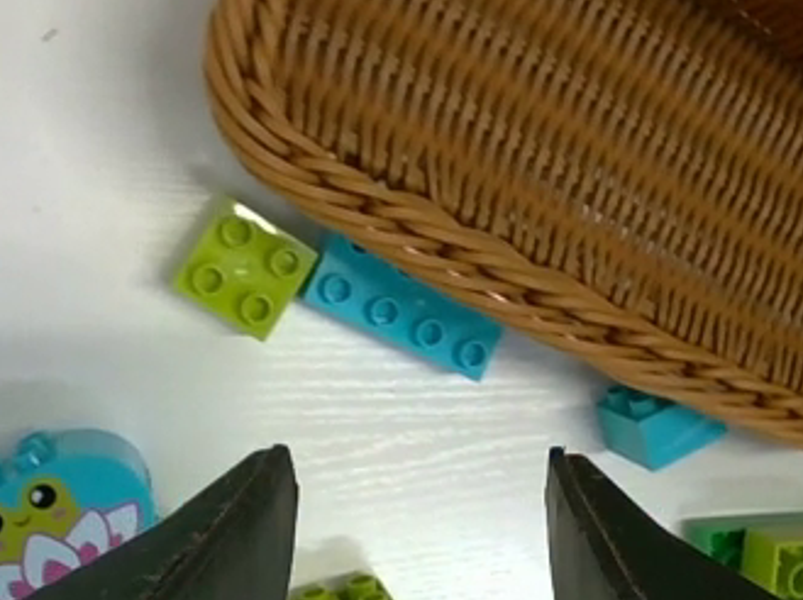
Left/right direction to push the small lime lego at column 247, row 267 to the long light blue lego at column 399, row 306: right.
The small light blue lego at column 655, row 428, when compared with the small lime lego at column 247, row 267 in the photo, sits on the right.
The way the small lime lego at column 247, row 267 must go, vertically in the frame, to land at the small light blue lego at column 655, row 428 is down.
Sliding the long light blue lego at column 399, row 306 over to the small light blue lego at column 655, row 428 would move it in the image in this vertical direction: down.
